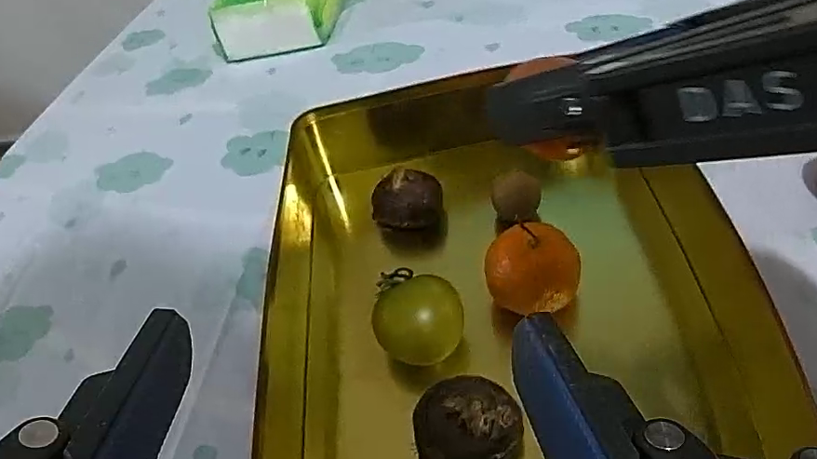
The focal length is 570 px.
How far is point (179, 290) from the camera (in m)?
0.30
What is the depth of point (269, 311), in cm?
20.5
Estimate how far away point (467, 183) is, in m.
0.30
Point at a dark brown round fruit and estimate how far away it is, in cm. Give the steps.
Position in the image: (405, 198)
Opposite edges: (371, 199), (442, 199)
Apparent size = 442 - 371 = 71 px
True size ≈ 3.5 cm
Distance = focal length * true size / apparent size = 570 * 3.5 / 71 = 28.1 cm
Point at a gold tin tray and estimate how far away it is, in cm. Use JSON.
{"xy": [674, 312], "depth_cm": 20.7}
